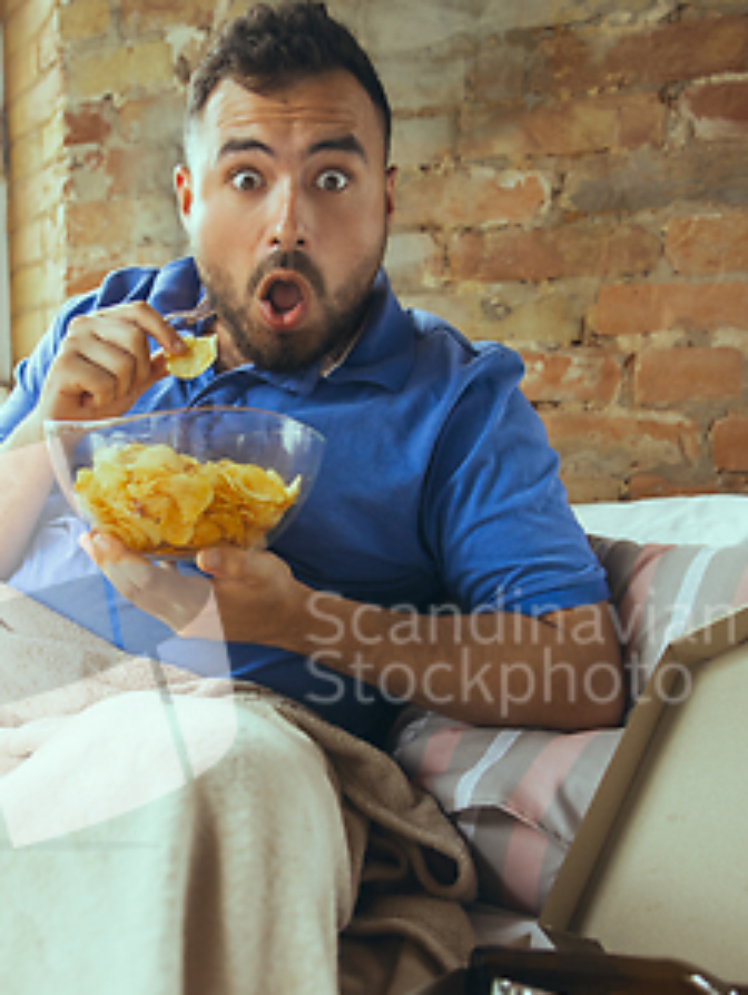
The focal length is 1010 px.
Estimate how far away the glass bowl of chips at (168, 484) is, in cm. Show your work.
Edge pixels: (51, 465), (325, 442)
Real size ~ 22.3 cm
Size in the image = sqrt((325 - 51)**2 + (465 - 442)**2) = 275 px
Distance = focal length * real size / size in the image = 1010 * 22.3 / 275 = 81.9 cm
